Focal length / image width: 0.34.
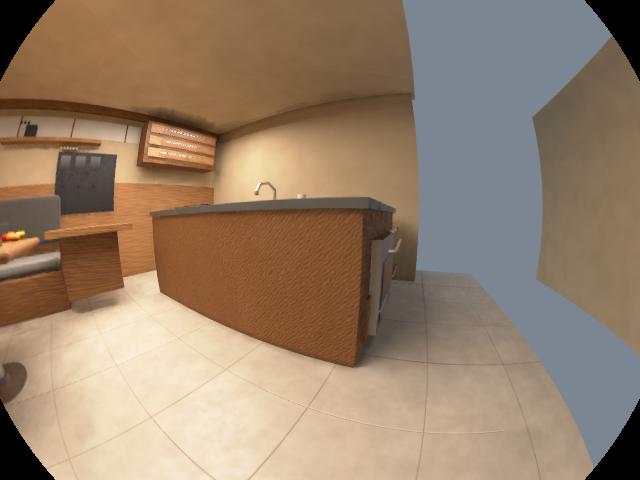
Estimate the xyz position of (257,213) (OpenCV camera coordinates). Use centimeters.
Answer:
(-34.4, -14.6, 114.6)

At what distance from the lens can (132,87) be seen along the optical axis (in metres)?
1.398

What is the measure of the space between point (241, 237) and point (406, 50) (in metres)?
2.228

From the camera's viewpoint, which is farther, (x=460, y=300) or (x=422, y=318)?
(x=460, y=300)

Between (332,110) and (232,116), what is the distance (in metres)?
1.635

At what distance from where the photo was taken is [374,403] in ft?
2.421

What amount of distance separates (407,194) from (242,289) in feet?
6.861

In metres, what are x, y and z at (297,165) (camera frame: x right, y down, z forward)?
(-0.324, -1.072, 2.961)

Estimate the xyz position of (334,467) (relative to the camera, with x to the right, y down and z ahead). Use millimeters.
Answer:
(48, 758, 427)

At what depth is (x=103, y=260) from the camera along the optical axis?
125.1 cm

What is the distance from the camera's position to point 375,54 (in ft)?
5.004

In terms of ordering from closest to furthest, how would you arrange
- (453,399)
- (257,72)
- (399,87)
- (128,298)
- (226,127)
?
1. (453,399)
2. (128,298)
3. (257,72)
4. (399,87)
5. (226,127)

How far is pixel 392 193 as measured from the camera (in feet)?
8.114

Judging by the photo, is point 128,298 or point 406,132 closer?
point 128,298

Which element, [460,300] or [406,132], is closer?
[460,300]

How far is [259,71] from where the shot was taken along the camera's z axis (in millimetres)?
1820

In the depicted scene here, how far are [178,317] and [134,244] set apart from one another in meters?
1.892

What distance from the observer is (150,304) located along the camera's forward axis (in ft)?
5.081

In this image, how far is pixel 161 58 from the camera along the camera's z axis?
45.71 inches

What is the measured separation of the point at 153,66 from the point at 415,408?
3.378 metres

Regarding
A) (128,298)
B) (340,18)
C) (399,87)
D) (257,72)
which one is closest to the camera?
(340,18)

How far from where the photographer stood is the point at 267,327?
3.989 feet

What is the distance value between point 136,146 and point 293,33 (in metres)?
2.676
